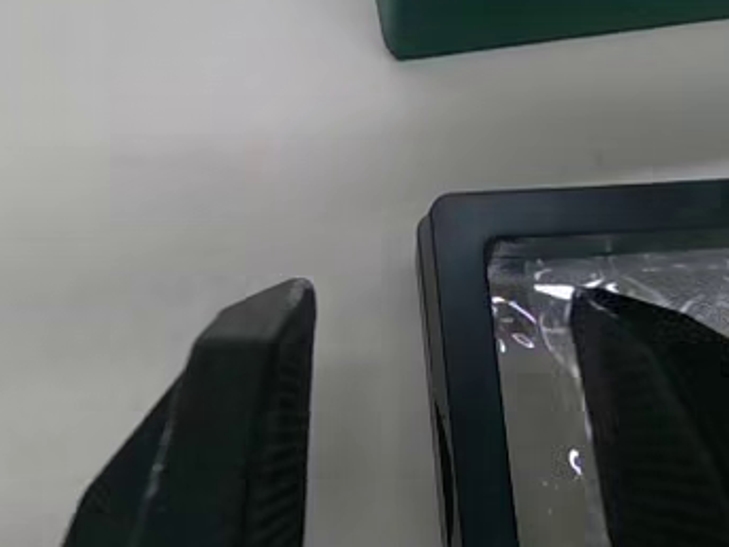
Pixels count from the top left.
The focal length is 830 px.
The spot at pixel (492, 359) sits 9.9 centimeters from the camera.
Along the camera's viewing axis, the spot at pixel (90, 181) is 12.0 centimeters out.
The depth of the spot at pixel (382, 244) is 11.8 centimeters.
